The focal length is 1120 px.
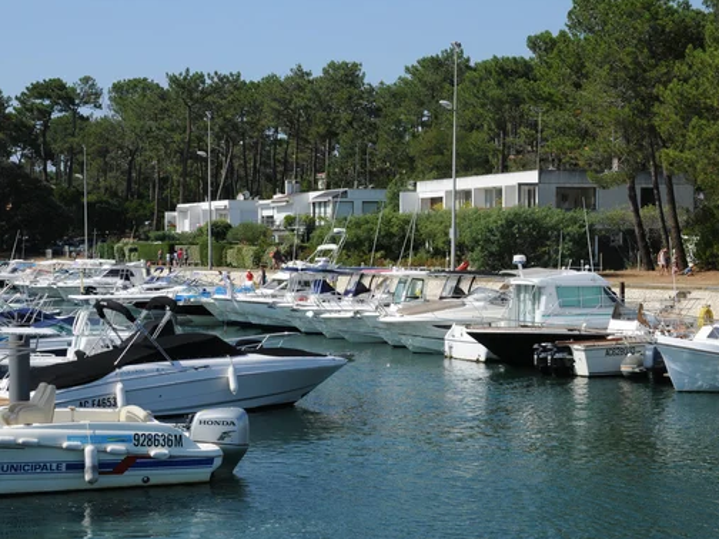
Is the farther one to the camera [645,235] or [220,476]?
[645,235]

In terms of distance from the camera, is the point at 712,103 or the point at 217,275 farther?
the point at 217,275

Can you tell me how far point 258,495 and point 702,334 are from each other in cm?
1415

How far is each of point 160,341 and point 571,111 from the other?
37048mm

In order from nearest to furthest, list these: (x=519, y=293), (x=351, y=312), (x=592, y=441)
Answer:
(x=592, y=441)
(x=519, y=293)
(x=351, y=312)

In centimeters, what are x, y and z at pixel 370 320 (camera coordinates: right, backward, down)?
(38, -3994, 180)

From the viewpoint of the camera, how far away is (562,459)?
21.1 meters

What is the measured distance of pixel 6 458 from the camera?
16997mm

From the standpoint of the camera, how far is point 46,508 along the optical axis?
16952 mm

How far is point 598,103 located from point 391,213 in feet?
58.2

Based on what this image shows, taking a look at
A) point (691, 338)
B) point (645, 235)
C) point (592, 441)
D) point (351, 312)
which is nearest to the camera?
point (592, 441)

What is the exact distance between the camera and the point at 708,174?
45.4 meters

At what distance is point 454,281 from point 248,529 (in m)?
23.9

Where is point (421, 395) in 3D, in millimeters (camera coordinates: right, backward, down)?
(1579, -28553, 3213)

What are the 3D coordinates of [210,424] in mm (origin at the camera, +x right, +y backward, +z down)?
(-2419, -18203, 2511)

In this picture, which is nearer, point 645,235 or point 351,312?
point 351,312

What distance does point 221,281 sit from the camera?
207 ft

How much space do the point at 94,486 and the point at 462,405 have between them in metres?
11.5

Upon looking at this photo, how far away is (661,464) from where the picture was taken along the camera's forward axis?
67.8ft

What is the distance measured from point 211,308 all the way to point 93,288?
12.0 metres

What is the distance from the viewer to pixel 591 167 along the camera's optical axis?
58071 mm

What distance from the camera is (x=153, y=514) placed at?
16.9 m

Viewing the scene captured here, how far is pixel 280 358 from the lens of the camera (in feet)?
81.7
